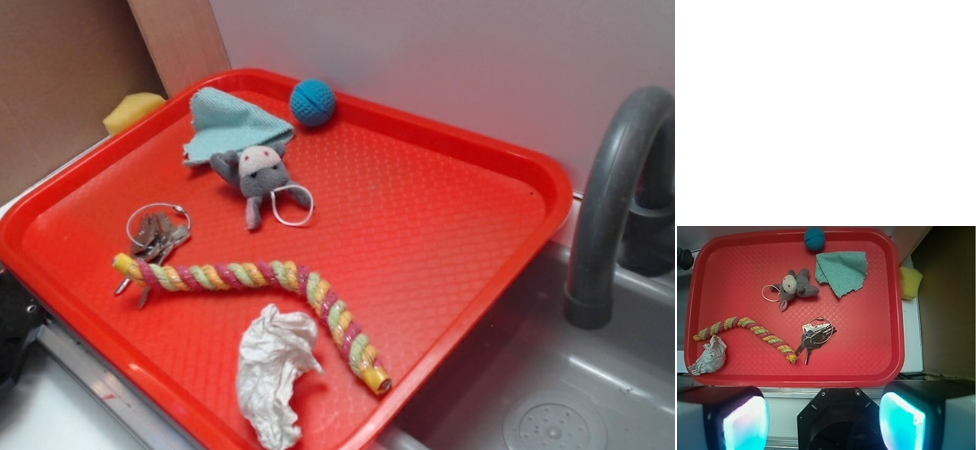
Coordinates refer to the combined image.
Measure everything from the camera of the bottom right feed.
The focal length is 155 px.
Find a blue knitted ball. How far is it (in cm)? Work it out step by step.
Pixel: (815, 238)
Edge pixels: (804, 239), (825, 239)
Span in pixels = 825 − 804 = 21 px
Real span ≈ 4.0 cm
Distance from the camera = focal length × real span / span in pixels = 155 × 4.0 / 21 = 29.5 cm
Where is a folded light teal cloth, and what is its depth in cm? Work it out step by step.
Pixel: (842, 270)
Edge pixels: (815, 275), (867, 275)
Span in pixels = 867 − 815 = 52 px
Real span ≈ 10.0 cm
Distance from the camera = focal length × real span / span in pixels = 155 × 10.0 / 52 = 29.8 cm
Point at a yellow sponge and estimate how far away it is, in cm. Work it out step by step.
Pixel: (910, 282)
Edge pixels: (910, 267), (913, 299)
Span in pixels = √((913 − 910)² + (299 − 267)²) = 32 px
Real span ≈ 6.0 cm
Distance from the camera = focal length × real span / span in pixels = 155 × 6.0 / 32 = 29.1 cm
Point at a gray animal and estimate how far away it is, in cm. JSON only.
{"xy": [796, 284], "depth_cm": 26.0}
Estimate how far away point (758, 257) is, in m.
0.31
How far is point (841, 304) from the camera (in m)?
0.30
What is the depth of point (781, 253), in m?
0.31
